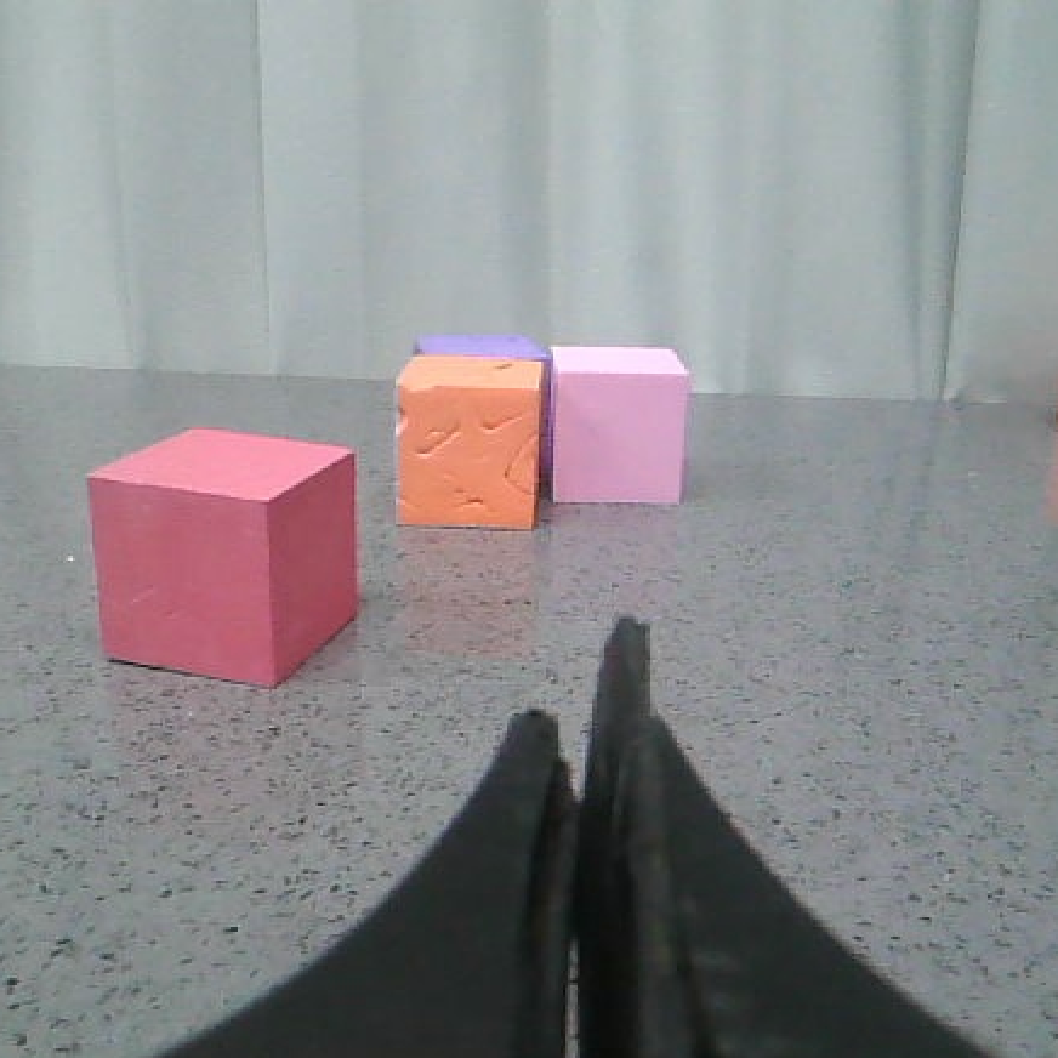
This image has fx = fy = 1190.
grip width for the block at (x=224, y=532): 0.080 meters
